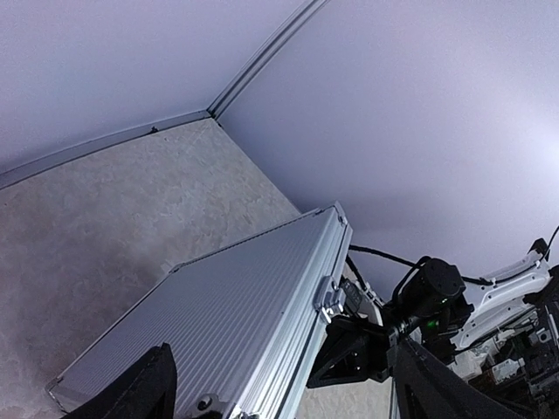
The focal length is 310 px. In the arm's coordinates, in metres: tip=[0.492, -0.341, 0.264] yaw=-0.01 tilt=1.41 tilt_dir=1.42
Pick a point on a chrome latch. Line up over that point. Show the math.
Chrome latch: pixel (328, 300)
Where the gripper would land: (245, 379)
Gap right in the image ≈ 0.047 m
Gap up in the image ≈ 0.055 m
Image right, in the arm's axes = (cos(yaw), sin(yaw)) = (cos(-0.01), sin(-0.01)) = (1.000, -0.010)
Image up, in the arm's axes = (-sin(yaw), cos(yaw)) = (0.010, 1.000)
Move = gap right × image right + gap up × image up = 0.047 × (1.000, -0.010) + 0.055 × (0.010, 1.000) = (0.048, 0.055) m
Target = tip + move = (0.492, -0.341) + (0.048, 0.055) = (0.540, -0.286) m
Distance to move = √(0.048² + 0.055²) = 0.073 m
Lined up before moving (within 0.02 m)? 0.073 ≥ 0.02, so no
